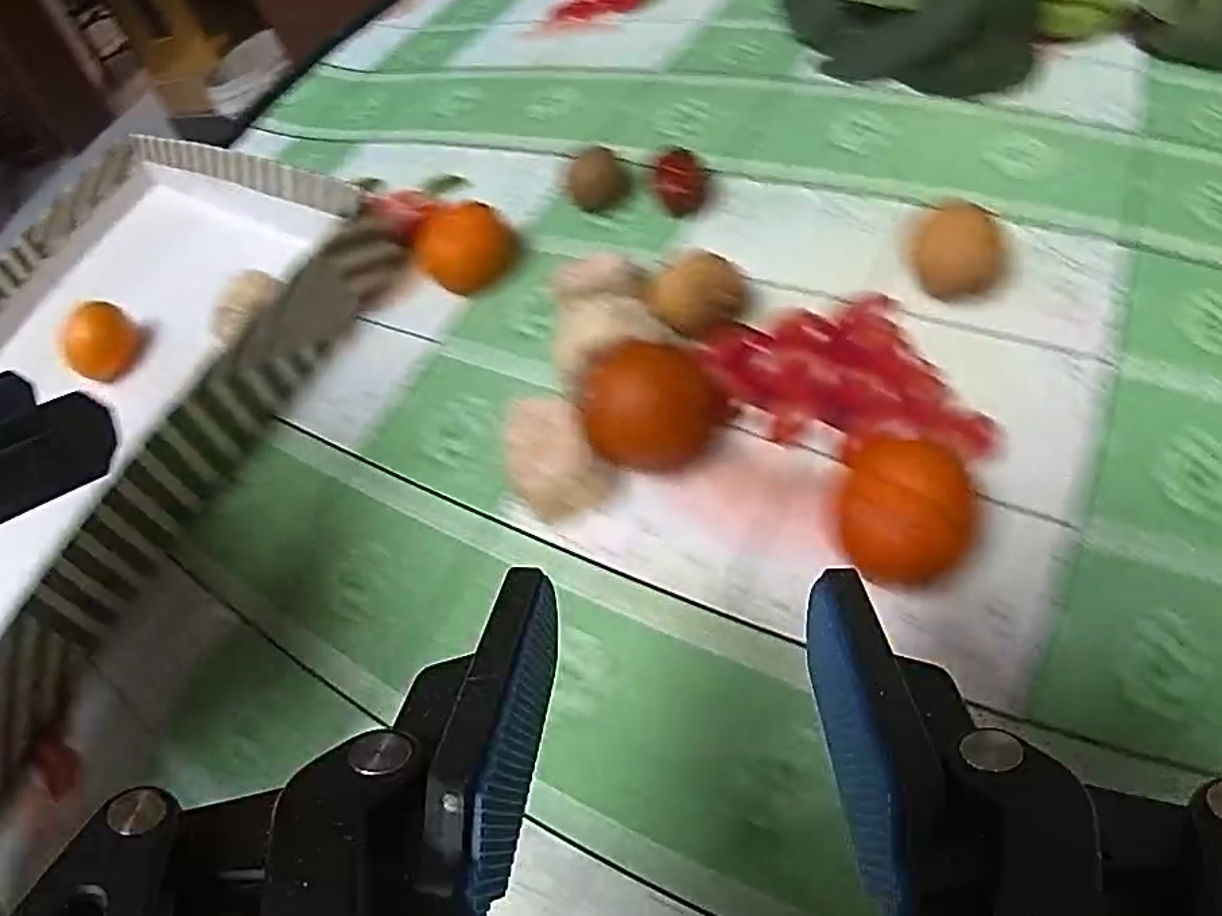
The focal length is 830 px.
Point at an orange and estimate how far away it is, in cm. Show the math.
Location: (462, 245)
Edges: (435, 280), (494, 211)
Apparent size = √((494 − 435)² + (280 − 211)²) = 91 px
Physical size ≈ 3.0 cm
Distance = focal length × physical size ÷ apparent size = 830 × 3.0 ÷ 91 = 27.4 cm
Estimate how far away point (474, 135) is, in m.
0.34
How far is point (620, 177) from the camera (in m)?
0.28
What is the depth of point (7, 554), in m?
0.25
